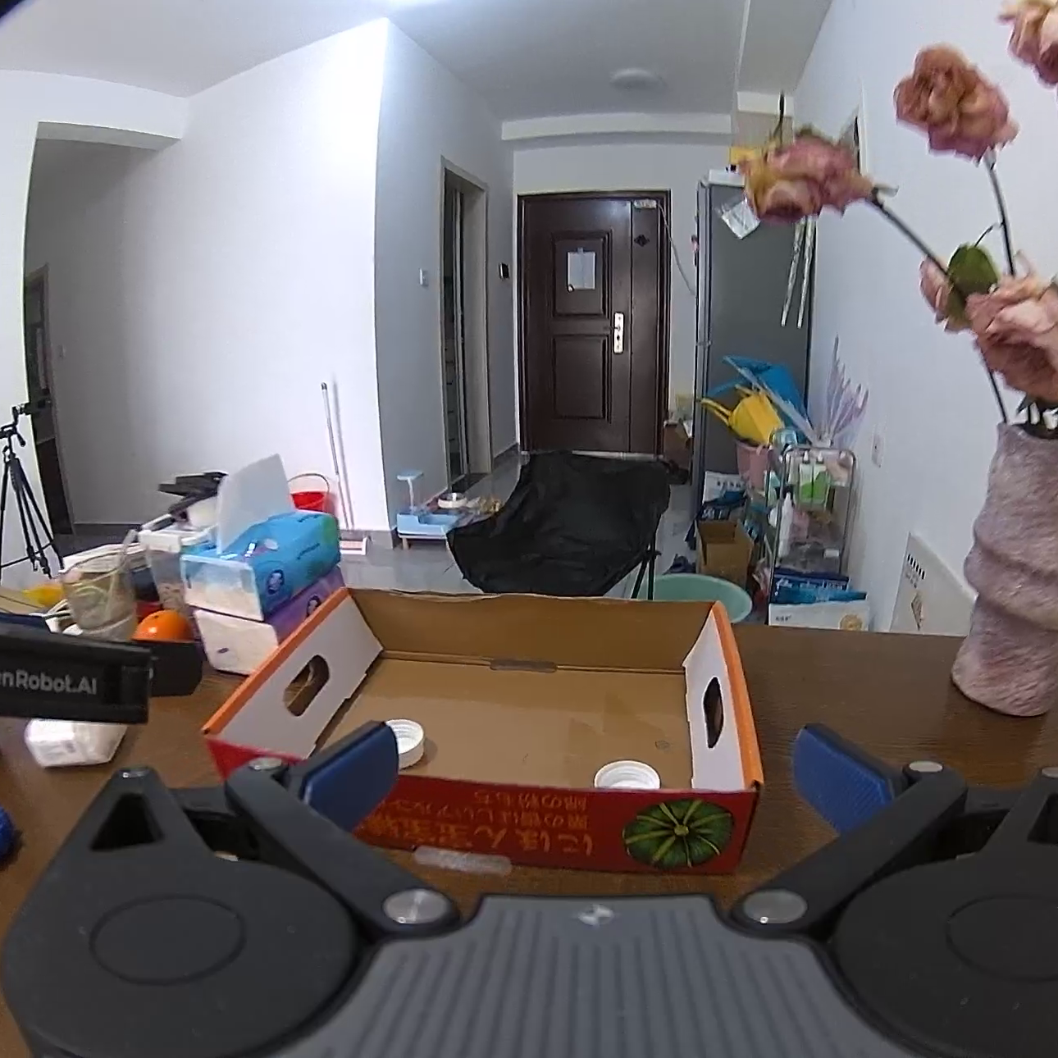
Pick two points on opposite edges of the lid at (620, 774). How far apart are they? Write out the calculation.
Physical size ≈ 4.0 cm
Edges: (595, 774), (658, 774)
Apparent size = 658 - 595 = 63 px
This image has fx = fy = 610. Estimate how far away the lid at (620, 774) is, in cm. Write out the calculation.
Depth = focal length × physical size / apparent size = 610 × 4.0 / 63 = 38.7 cm
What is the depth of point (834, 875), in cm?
6.1
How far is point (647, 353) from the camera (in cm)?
442.8
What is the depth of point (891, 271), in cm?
145.7
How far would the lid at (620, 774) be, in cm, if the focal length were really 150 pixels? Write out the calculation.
Depth = focal length × physical size / apparent size = 150 × 4.0 / 63 = 9.5 cm
